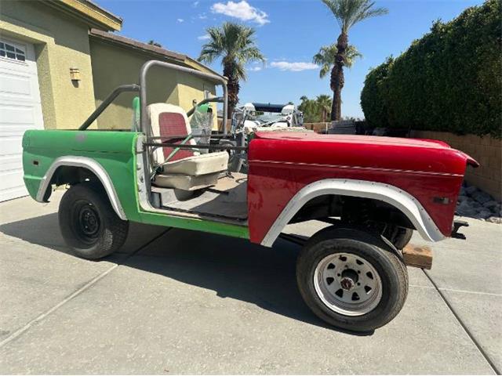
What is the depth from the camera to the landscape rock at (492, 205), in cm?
635.0
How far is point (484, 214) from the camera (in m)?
5.97
